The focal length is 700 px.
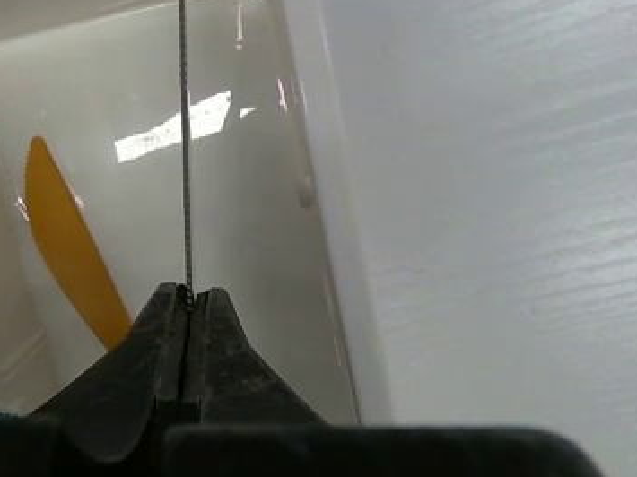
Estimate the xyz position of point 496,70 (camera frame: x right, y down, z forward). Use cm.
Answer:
(4.3, -4.2, 17.9)

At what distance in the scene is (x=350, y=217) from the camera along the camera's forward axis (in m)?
0.13

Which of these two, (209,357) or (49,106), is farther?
(49,106)

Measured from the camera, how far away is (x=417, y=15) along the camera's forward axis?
0.18 metres

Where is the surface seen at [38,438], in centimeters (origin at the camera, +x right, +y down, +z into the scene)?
(-1.6, 1.1, 3.8)

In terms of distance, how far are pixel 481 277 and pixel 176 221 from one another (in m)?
0.08

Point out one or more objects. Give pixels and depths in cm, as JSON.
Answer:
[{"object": "edge-on utensil", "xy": [185, 101], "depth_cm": 17.6}]

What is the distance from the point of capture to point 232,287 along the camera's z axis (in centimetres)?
18.8

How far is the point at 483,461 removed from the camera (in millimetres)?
34

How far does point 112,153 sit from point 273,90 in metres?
0.04

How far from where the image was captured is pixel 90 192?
180mm

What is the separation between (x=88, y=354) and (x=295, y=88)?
4.19 inches

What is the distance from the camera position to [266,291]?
0.617ft

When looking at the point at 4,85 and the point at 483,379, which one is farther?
the point at 483,379

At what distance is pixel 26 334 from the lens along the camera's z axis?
0.580 feet

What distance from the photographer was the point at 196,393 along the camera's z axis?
0.09 m

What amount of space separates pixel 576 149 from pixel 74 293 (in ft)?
0.44

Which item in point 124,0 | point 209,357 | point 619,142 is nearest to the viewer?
point 209,357
